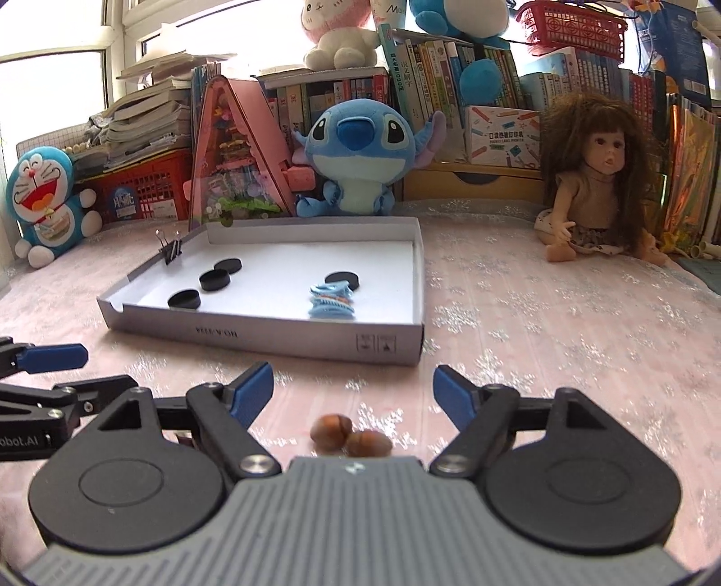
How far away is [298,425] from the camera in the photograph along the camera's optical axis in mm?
189

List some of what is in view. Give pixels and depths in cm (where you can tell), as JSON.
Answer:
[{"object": "Doraemon plush", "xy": [43, 203]}, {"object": "black binder clip", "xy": [170, 250], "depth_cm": 37.1}, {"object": "shallow white box lid", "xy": [270, 336], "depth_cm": 23.3}]

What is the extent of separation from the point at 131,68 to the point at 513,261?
0.75 m

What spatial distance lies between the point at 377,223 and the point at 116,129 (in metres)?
0.57

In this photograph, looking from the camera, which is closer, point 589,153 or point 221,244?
point 589,153

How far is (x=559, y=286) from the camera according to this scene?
1.020 feet

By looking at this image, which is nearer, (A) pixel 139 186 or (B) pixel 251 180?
(B) pixel 251 180

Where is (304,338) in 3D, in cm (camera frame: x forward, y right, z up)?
(22.9, -3.6, -3.6)

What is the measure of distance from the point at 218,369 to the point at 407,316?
158mm

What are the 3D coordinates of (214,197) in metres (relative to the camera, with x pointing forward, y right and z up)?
(0.467, -0.216, 0.136)

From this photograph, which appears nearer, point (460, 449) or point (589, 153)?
point (460, 449)

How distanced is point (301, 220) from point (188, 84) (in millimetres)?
385

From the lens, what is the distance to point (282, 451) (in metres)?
0.17

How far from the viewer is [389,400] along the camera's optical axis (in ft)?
0.67

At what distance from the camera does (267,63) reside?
60.6 centimetres

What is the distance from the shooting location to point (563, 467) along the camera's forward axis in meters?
0.05

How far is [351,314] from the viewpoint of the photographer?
28.2 cm

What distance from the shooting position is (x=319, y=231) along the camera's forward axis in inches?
16.94
